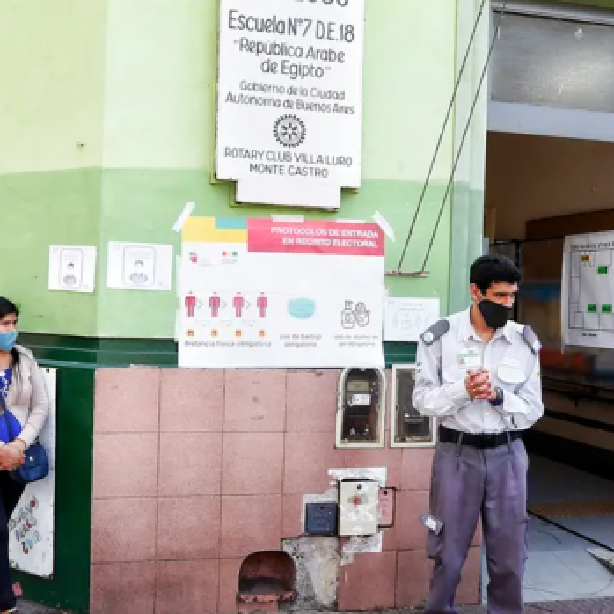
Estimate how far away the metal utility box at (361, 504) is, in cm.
483.2
